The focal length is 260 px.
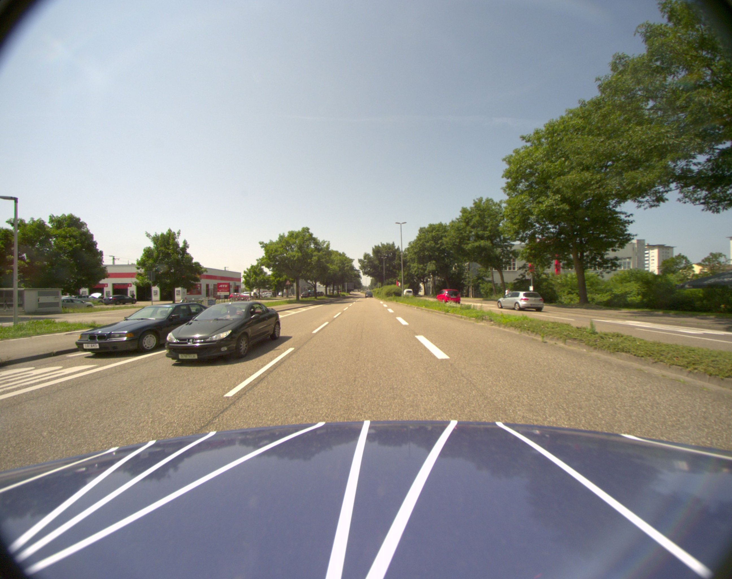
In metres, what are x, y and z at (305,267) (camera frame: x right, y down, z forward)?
(-8.65, -3.50, 36.19)

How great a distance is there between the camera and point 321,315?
17994 millimetres

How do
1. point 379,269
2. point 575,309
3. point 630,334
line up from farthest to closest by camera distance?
point 379,269 > point 575,309 > point 630,334

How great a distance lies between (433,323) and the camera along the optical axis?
12072mm

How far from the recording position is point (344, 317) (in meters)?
16.3

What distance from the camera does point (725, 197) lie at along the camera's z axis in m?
13.7

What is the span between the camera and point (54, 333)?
10.2 meters

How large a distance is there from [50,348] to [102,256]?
25.6 metres

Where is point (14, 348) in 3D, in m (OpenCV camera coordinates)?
(-11.29, 1.79, 8.23)

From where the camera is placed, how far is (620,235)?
19.5m

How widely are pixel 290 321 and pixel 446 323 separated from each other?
882 cm

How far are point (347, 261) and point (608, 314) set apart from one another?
154ft

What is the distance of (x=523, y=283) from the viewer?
34.9m

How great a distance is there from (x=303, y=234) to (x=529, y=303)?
29173mm

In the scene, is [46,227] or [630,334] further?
[46,227]

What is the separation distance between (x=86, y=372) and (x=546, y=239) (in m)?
28.9

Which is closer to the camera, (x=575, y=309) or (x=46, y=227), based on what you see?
(x=575, y=309)

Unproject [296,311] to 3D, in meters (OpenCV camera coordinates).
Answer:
(-6.27, 1.73, 22.71)

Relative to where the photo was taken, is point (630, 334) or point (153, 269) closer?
point (630, 334)

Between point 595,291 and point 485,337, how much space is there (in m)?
35.3

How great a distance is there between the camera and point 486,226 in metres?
33.0

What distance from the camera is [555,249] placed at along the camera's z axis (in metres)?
23.6

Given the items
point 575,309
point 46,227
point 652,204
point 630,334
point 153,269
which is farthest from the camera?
point 153,269
